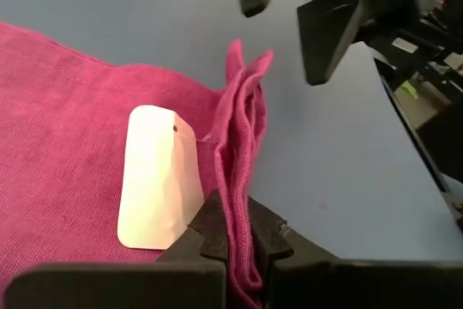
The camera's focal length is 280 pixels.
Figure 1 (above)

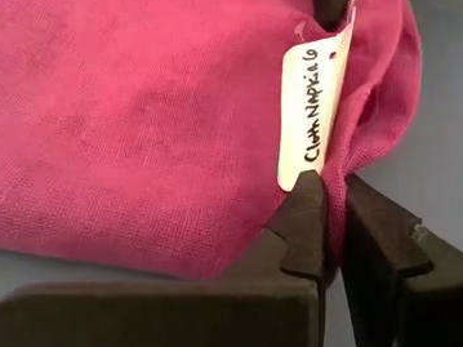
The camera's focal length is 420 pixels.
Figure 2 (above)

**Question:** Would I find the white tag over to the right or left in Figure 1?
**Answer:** left

